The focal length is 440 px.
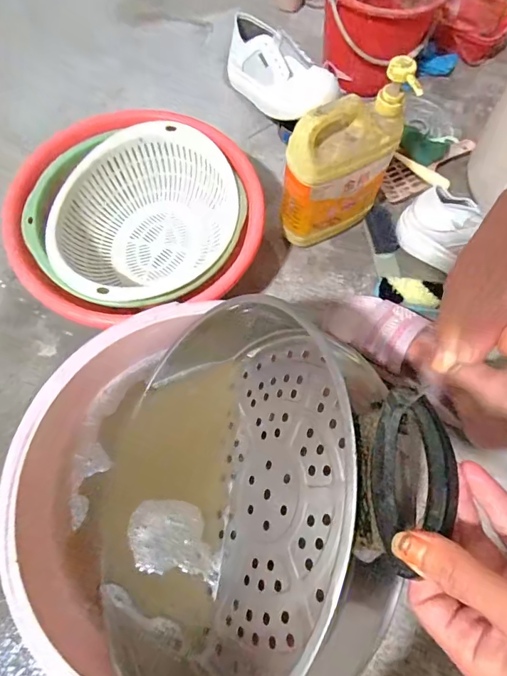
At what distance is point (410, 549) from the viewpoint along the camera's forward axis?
20.5cm

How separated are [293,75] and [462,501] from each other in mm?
673

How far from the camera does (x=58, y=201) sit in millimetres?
556

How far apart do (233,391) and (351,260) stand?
300 mm

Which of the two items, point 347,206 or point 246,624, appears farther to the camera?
point 347,206

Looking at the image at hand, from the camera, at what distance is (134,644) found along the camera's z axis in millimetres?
388

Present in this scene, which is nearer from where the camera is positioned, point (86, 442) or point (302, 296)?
point (86, 442)

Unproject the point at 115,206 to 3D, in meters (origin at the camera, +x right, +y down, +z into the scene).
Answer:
(-0.201, -0.192, 0.635)

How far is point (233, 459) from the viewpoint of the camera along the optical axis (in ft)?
1.525

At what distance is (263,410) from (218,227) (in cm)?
27.1

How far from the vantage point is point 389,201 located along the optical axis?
69.6 cm

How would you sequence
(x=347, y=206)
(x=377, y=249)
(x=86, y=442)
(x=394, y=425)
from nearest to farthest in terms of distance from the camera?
(x=394, y=425) → (x=86, y=442) → (x=347, y=206) → (x=377, y=249)

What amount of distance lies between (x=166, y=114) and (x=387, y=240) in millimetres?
369

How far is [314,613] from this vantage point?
0.329 meters

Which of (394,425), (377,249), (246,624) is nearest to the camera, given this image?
(394,425)

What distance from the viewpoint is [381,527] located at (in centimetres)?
23.3

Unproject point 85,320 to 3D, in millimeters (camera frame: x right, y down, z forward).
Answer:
(-194, -20, 502)

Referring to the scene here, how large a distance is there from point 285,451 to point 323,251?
36.2 cm

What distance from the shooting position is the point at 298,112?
0.702 meters

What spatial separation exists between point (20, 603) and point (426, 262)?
633mm

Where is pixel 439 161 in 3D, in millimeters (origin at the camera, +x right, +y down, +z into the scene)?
(302, -286, 705)

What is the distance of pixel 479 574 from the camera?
7.29 inches
